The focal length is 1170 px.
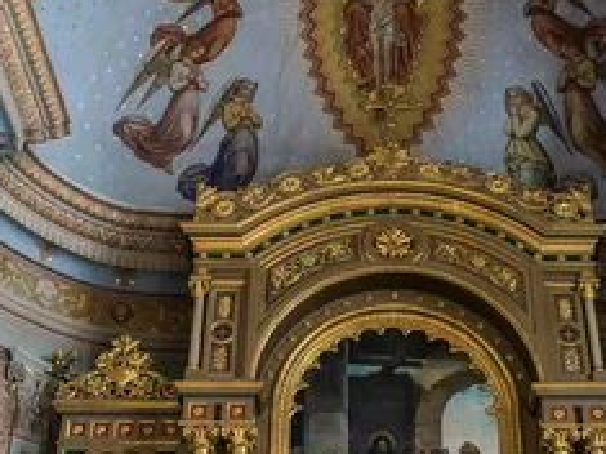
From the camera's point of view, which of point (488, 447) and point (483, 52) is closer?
point (488, 447)

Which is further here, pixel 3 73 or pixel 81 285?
pixel 81 285

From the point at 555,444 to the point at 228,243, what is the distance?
3336mm

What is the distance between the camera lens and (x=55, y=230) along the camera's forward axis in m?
10.8

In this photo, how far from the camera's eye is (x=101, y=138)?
38.0 feet

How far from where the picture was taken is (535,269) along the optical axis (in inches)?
402

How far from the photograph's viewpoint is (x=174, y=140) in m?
11.9

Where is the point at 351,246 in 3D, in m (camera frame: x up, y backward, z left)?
(-0.18, -10.42, -0.44)

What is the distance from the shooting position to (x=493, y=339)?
10.1 meters

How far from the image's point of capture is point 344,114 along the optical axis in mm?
12163

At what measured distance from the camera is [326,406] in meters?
10.1

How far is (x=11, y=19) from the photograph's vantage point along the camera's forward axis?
353 inches

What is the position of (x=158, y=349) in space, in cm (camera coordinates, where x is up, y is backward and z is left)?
(-115, -1095, 135)

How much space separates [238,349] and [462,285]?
80.2 inches

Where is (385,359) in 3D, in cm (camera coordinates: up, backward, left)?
(-118, -1028, -73)

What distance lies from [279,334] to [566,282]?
255 centimetres

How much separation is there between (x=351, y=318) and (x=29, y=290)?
2.92m

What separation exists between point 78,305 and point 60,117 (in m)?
1.86

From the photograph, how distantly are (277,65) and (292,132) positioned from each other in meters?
0.70

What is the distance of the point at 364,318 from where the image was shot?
10.3 meters
